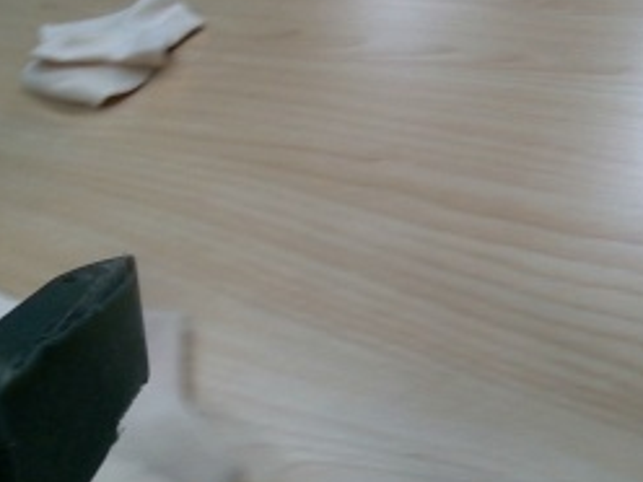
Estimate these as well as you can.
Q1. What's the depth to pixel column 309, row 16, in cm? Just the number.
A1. 33.7

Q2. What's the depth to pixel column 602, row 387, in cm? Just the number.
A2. 15.0

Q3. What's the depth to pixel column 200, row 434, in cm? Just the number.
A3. 15.6

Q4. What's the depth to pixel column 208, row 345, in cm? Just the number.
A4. 18.3

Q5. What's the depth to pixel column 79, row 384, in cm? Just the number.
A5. 7.3

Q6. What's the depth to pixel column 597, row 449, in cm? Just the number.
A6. 13.9

